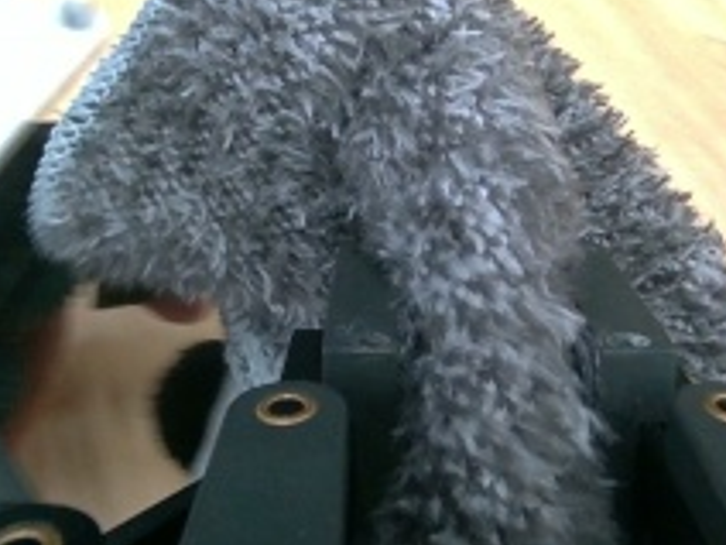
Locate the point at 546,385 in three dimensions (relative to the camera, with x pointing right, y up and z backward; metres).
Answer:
(0.018, -0.011, -0.074)

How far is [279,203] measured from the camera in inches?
3.75

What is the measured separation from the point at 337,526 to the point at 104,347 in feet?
0.77

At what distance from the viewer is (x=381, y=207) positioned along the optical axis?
0.283 feet

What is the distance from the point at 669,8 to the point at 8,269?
0.25 metres

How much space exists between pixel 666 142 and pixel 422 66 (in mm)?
200

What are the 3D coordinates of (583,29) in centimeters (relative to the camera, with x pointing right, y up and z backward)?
(8.8, 9.7, -28.7)

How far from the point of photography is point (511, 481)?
0.232 ft

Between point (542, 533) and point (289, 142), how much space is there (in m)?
0.05

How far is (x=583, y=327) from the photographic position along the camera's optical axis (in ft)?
0.26

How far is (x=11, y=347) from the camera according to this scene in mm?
150

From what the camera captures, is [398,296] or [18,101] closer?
[398,296]

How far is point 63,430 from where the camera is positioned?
0.27 metres

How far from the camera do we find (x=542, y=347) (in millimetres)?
75

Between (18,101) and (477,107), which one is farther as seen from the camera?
(18,101)

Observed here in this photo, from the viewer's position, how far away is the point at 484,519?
7.1cm

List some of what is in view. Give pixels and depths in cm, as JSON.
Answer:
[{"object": "fuzzy grey cloth", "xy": [402, 231], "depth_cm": 8.4}]

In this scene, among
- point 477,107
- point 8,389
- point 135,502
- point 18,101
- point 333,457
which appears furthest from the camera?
point 135,502
